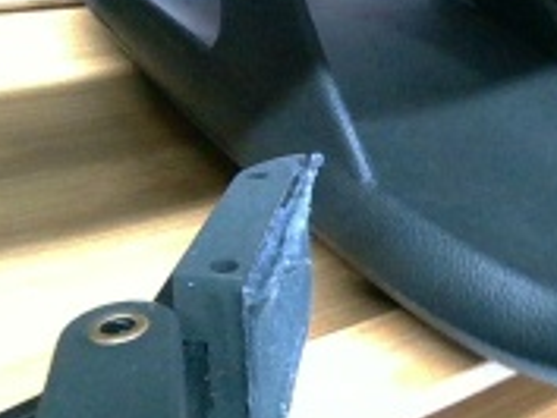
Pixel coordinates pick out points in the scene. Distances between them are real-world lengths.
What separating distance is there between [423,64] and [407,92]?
18mm

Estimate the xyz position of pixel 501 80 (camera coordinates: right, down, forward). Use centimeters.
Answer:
(6.3, -3.7, 18.5)

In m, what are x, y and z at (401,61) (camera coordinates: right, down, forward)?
(0.035, -0.043, 0.192)

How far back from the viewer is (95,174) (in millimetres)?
190

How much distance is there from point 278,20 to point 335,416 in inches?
3.73

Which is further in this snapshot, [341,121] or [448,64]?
[448,64]

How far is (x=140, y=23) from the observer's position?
21.3 cm

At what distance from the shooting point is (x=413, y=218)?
138mm

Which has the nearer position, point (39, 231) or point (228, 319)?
point (228, 319)

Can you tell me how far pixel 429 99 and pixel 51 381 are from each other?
13.3 centimetres

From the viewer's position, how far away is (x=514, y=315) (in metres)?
0.112

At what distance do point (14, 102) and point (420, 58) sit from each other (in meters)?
0.121

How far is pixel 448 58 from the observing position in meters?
0.194

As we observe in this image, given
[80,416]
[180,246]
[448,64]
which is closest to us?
[80,416]

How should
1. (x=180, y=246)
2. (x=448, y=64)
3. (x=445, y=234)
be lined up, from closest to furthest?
1. (x=445, y=234)
2. (x=180, y=246)
3. (x=448, y=64)

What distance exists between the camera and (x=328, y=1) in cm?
22.5

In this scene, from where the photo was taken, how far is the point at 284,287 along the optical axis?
85mm

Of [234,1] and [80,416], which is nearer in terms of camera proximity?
[80,416]

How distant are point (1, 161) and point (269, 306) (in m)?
0.136

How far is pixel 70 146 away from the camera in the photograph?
0.200m

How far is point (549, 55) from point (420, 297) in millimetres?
103

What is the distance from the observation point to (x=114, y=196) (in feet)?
0.602

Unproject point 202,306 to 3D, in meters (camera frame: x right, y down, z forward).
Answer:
(-0.007, 0.010, 0.074)
